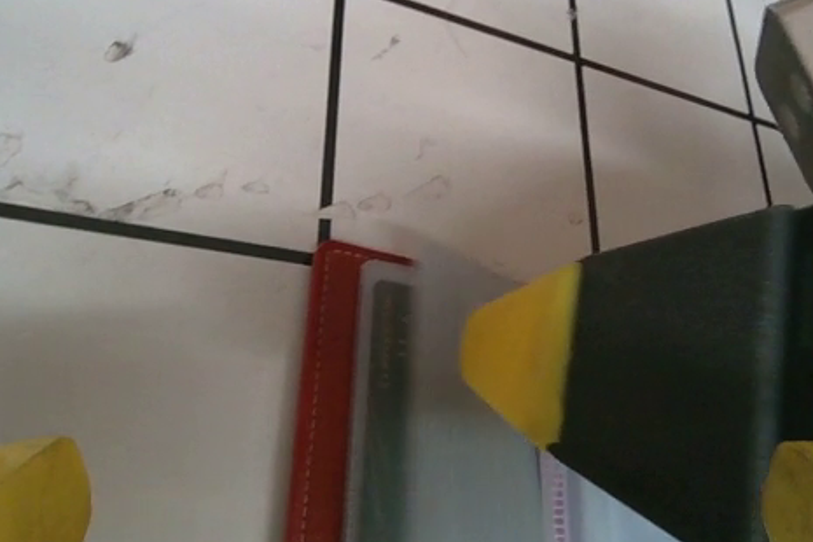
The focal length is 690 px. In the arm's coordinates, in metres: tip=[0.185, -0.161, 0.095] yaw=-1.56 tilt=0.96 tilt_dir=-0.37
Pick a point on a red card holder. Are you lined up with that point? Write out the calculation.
Red card holder: pixel (317, 493)
Spot straight below the gripper: (251, 491)
Gap right in the image ≈ 0.016 m
Gap up in the image ≈ 0.000 m
Image right, in the arm's axes = (cos(yaw), sin(yaw)) = (cos(-1.56), sin(-1.56)) = (0.011, -1.000)
Image up, in the arm's axes = (-sin(yaw), cos(yaw)) = (1.000, 0.011)
Move = gap right × image right + gap up × image up = 0.016 × (0.011, -1.000) + 0.000 × (1.000, 0.011) = (0.000, -0.016) m
Target = tip + move = (0.185, -0.161) + (0.000, -0.016) = (0.185, -0.177) m
Length of the move = √(0.000² + (-0.016)²) = 0.016 m
Lined up (within 0.02 m)? 0.016 < 0.02, so yes
